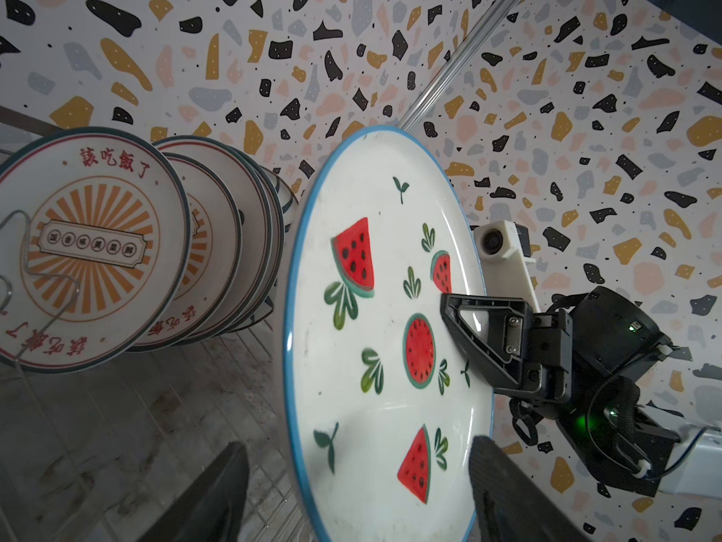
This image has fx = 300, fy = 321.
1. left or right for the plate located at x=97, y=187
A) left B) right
A
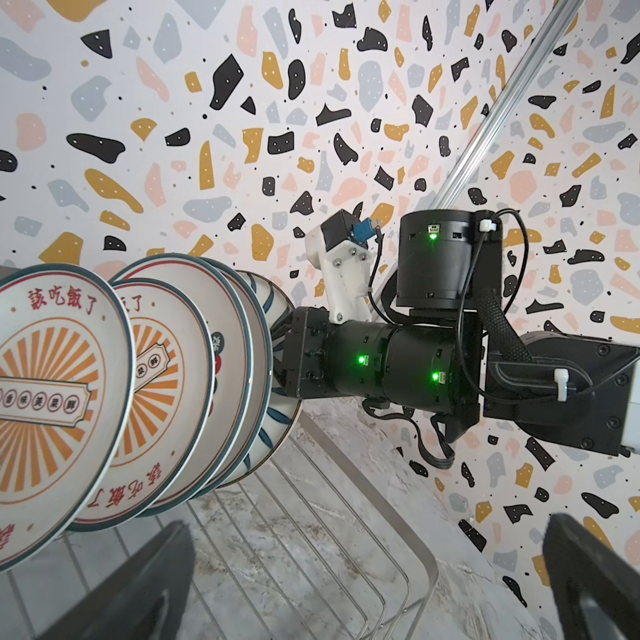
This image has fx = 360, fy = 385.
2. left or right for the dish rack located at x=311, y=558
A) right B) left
B
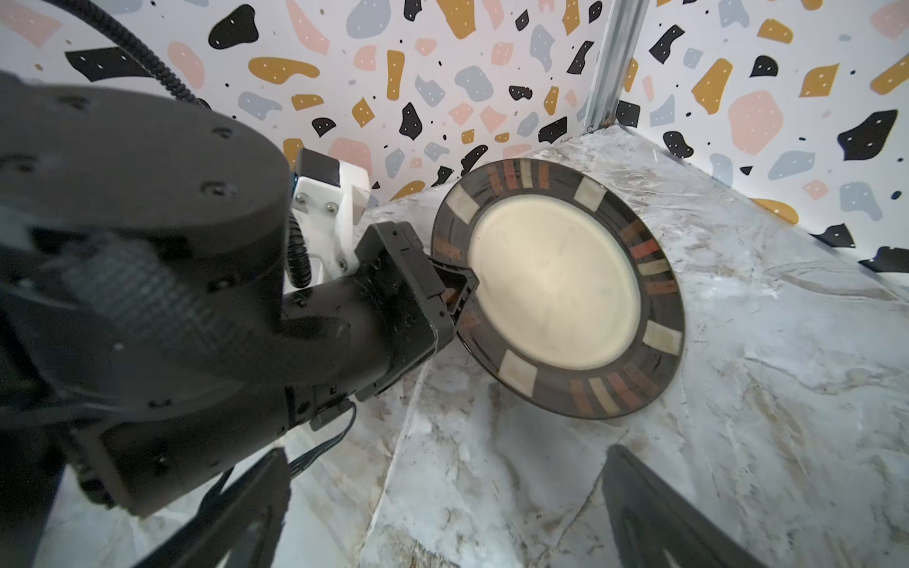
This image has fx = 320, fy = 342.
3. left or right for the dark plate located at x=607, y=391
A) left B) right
B
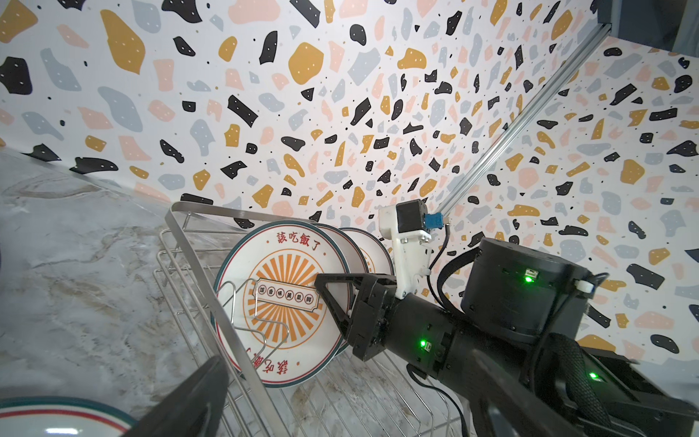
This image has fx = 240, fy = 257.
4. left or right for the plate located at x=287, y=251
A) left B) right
A
